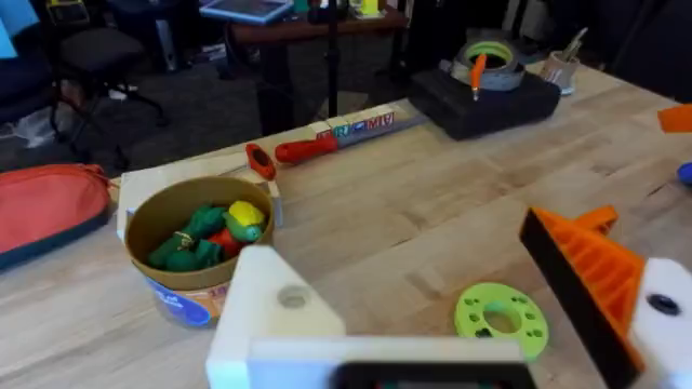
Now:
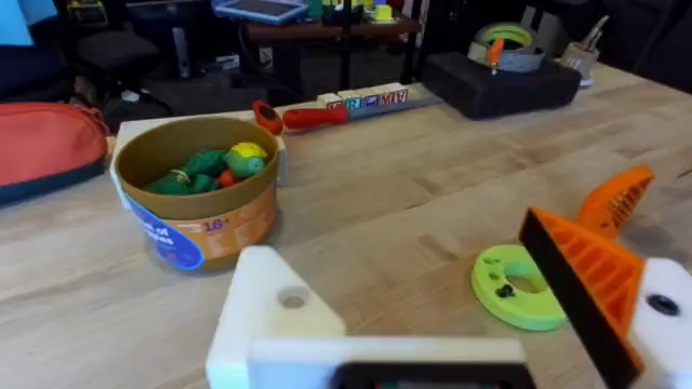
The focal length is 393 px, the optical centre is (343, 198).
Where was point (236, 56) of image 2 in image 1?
[222, 46]
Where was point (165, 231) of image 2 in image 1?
[175, 298]
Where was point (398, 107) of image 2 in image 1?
[385, 130]
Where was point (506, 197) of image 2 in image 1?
[487, 226]
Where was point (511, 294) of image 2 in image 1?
[489, 335]
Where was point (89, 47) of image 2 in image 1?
[73, 48]
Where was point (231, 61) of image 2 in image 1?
[218, 50]
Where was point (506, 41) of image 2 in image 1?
[488, 58]
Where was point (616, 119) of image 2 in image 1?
[594, 131]
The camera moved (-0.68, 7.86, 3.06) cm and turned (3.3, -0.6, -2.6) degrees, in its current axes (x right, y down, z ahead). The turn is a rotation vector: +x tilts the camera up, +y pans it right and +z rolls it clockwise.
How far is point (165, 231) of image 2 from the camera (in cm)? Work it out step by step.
Match in image 1: (175, 298)
Lens distortion: small
With the camera's turn undone = (175, 298) rotated by (-3.3, 0.6, 2.6) degrees = (172, 314)
Shift in y = 314 − 231 = 83 px
Pixels from centre = 314 − 198 = 116 px
Depth = (focal length × move down − pixels from centre × move ahead) ÷ shift = (393 × 7.86 − 116 × 3.06) ÷ 83 = (3088.98 − 354.96) ÷ 83 = 2734.02 ÷ 83 = 32.9 cm
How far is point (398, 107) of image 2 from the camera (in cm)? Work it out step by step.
Match in image 1: (385, 130)
Lens distortion: small
With the camera's turn undone = (385, 130) rotated by (-3.3, 0.6, 2.6) degrees = (391, 155)
Shift in y = 155 − 107 = 48 px
Pixels from centre = 155 − 198 = -43 px
Depth = (focal length × move down − pixels from centre × move ahead) ÷ shift = (393 × 7.86 − (-43) × 3.06) ÷ 48 = (3088.98 − (-131.58)) ÷ 48 = 3220.56 ÷ 48 = 67.1 cm
